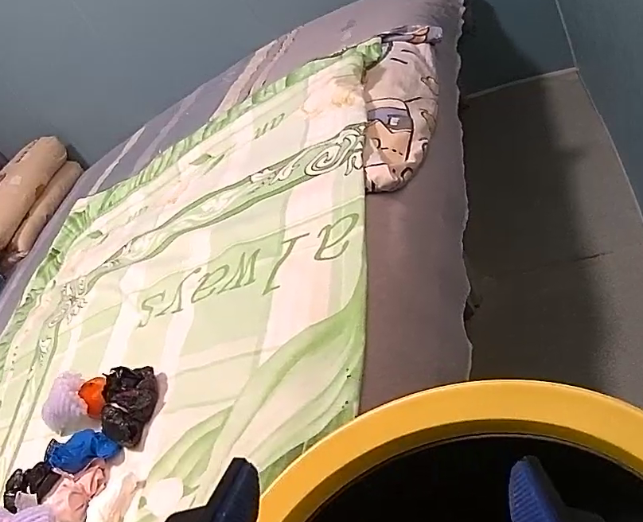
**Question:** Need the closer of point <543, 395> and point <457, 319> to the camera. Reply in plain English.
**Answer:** point <543, 395>

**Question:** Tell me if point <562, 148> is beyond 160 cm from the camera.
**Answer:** Nope.

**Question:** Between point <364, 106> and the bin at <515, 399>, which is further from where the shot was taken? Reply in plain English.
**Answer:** Point <364, 106> is the more distant one.

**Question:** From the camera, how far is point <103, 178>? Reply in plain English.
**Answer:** Roughly 168 cm from the viewpoint.

